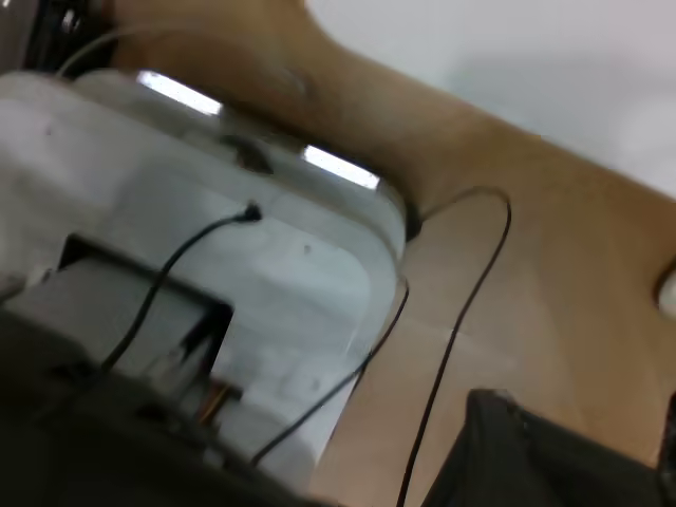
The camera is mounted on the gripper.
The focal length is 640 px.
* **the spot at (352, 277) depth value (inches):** 30
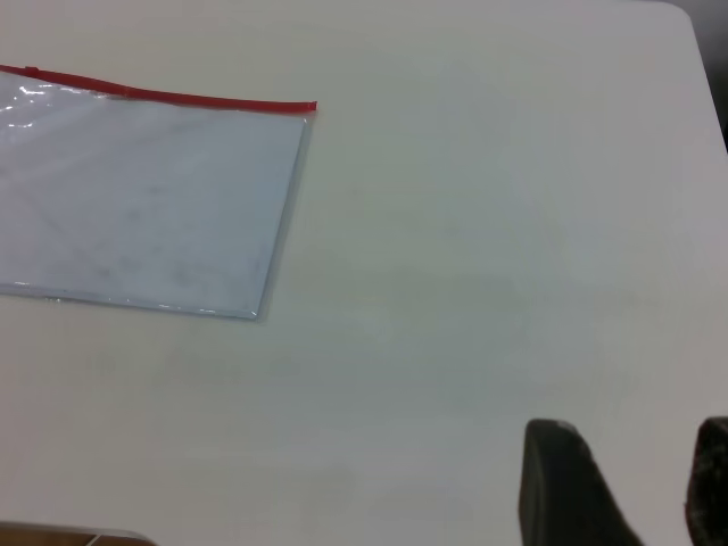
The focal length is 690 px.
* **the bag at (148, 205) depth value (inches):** 23
